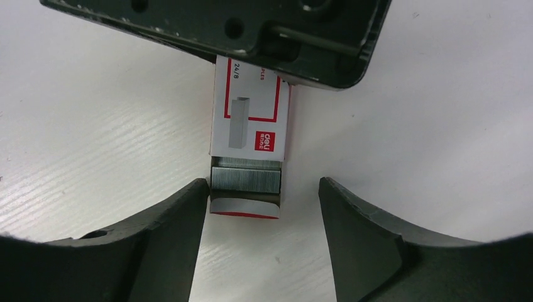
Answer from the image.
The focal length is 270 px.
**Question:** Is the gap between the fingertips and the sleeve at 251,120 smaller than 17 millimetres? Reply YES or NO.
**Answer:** NO.

